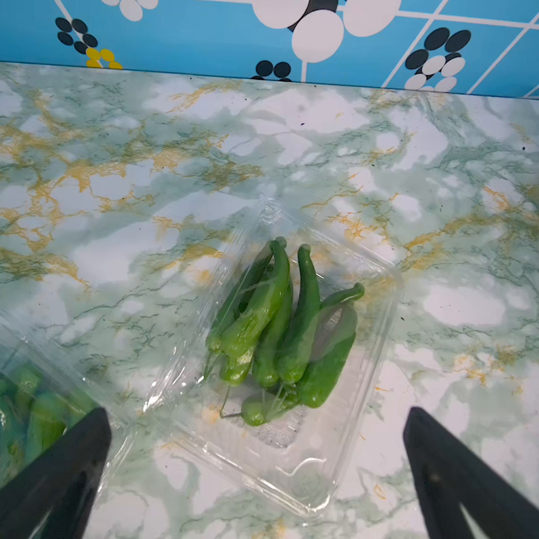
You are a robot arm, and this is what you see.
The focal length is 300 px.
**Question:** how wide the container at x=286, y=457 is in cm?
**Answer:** 17.2

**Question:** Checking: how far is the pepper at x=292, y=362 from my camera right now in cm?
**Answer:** 21.7

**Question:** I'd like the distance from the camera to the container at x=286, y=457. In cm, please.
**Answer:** 24.6

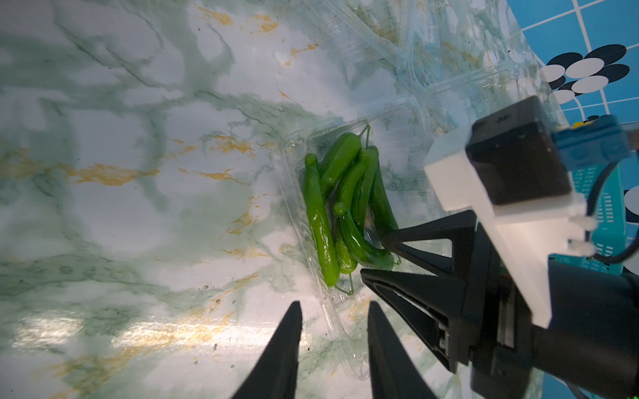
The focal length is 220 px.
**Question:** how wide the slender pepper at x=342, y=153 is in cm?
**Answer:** 2.1

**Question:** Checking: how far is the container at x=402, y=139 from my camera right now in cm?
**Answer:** 25.6

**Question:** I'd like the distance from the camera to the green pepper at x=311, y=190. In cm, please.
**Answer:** 17.9

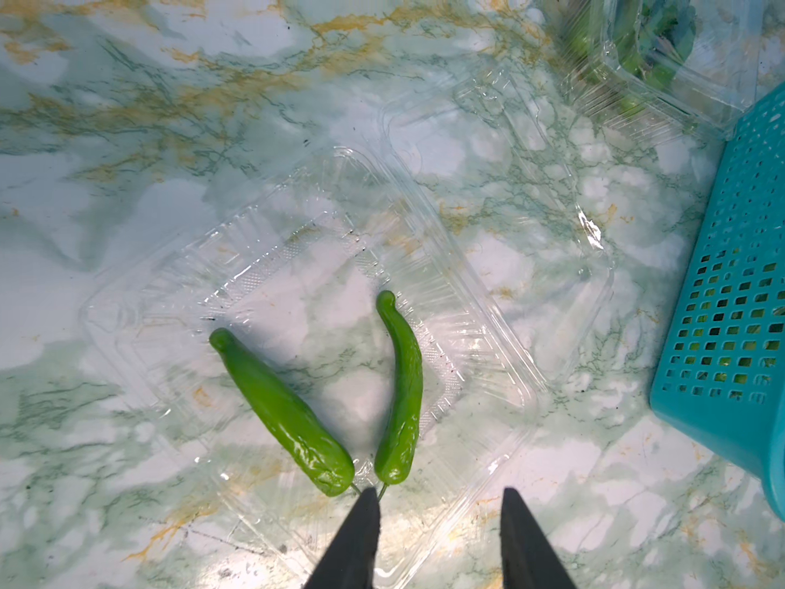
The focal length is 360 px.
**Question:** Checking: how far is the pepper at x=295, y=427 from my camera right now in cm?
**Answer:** 18.2

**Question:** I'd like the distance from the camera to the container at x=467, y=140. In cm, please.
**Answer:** 24.1

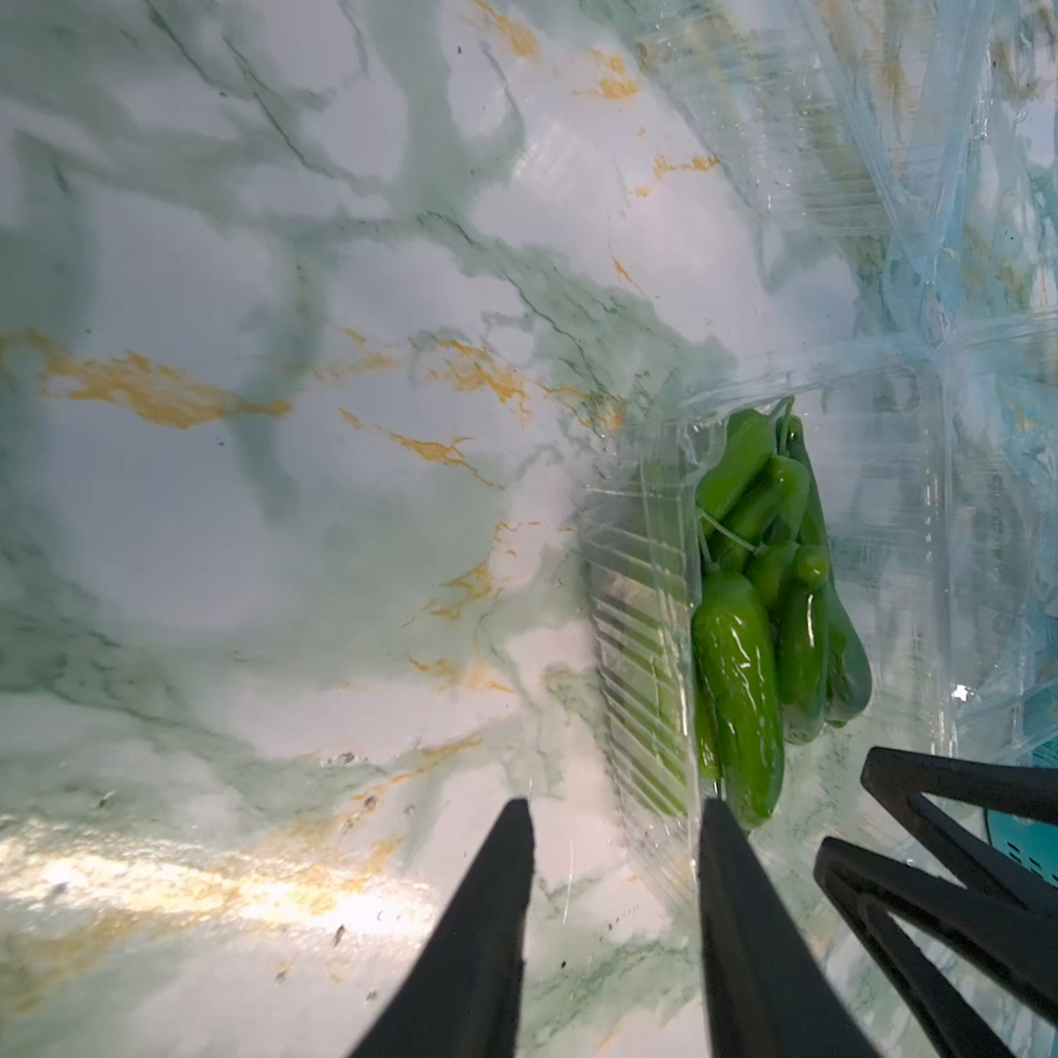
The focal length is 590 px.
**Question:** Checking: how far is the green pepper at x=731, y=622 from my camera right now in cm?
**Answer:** 17.0

